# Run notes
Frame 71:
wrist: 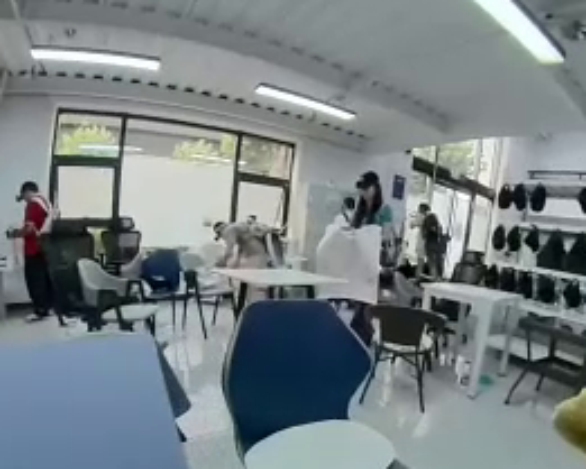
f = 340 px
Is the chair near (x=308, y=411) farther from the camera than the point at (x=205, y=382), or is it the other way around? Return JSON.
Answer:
{"answer": "point at (x=205, y=382)"}
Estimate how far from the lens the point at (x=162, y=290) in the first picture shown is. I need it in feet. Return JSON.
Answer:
{"answer_ft": 11.0}
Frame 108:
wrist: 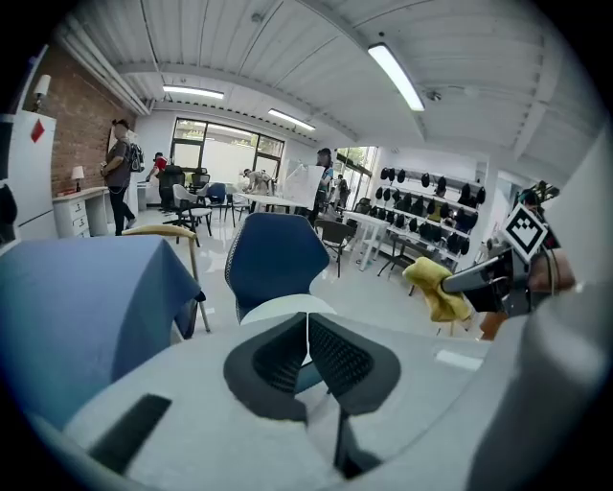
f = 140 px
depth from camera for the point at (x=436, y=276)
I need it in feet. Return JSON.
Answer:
{"answer_ft": 0.6}
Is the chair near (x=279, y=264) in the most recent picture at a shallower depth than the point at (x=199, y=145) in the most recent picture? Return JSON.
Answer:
{"answer": true}
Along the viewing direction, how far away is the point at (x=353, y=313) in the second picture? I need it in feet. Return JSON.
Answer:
{"answer_ft": 4.1}
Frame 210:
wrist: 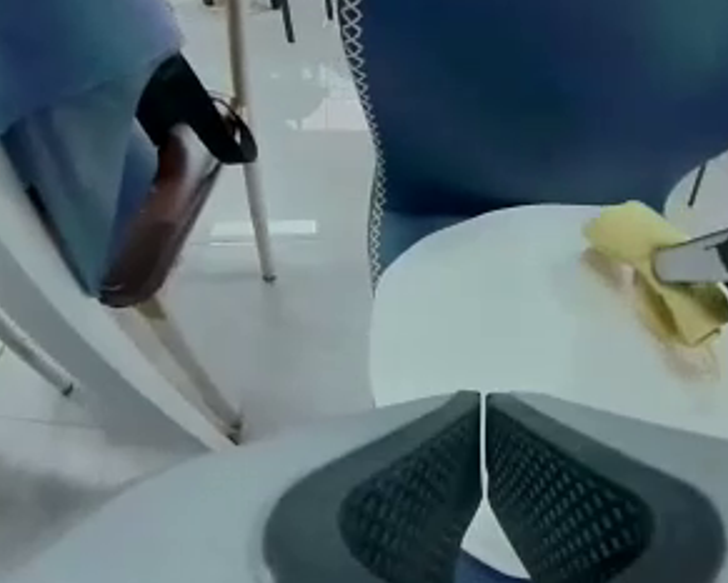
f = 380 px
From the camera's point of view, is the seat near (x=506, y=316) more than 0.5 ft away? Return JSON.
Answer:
{"answer": true}
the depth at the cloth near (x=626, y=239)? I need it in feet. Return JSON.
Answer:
{"answer_ft": 0.8}
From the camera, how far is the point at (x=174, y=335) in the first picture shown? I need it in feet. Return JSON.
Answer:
{"answer_ft": 11.1}
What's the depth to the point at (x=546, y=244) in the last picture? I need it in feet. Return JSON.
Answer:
{"answer_ft": 1.0}
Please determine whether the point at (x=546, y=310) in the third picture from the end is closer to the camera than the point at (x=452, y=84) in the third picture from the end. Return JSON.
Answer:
{"answer": true}
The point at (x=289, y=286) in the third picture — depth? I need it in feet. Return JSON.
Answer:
{"answer_ft": 2.8}
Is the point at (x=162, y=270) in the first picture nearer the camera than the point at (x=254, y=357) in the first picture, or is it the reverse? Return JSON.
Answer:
{"answer": "point at (x=254, y=357) in the first picture"}
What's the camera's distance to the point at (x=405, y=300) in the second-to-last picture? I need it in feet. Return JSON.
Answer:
{"answer_ft": 5.0}
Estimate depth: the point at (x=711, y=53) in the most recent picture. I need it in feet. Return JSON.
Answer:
{"answer_ft": 0.7}
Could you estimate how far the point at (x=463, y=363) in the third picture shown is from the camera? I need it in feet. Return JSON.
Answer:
{"answer_ft": 0.8}
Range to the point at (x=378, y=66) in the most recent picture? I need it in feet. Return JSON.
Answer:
{"answer_ft": 0.7}
